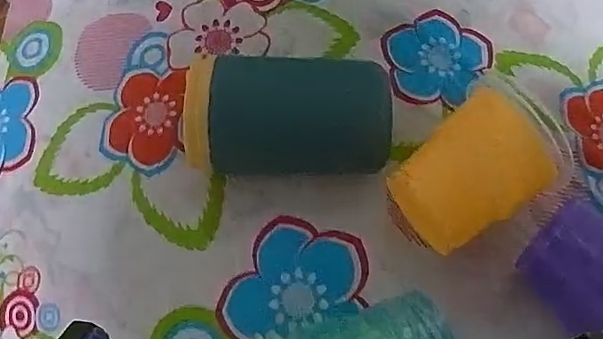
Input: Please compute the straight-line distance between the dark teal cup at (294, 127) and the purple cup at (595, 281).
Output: 171 millimeters
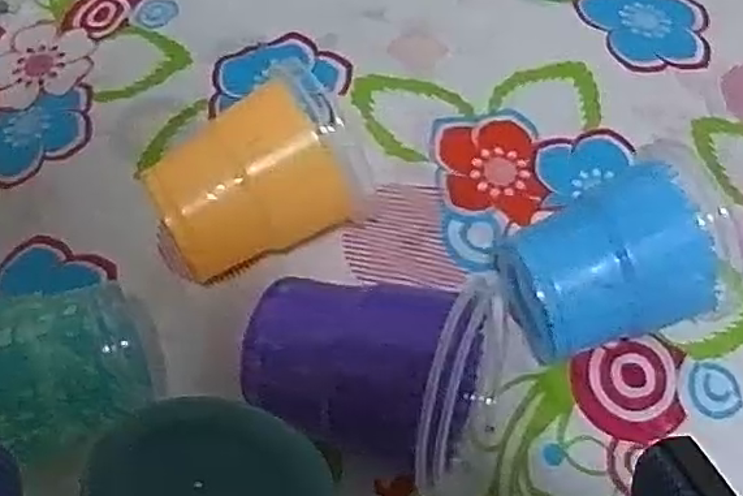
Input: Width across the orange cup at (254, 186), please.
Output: 74 millimeters
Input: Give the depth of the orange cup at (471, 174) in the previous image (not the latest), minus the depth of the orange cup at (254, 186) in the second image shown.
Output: -51 millimeters
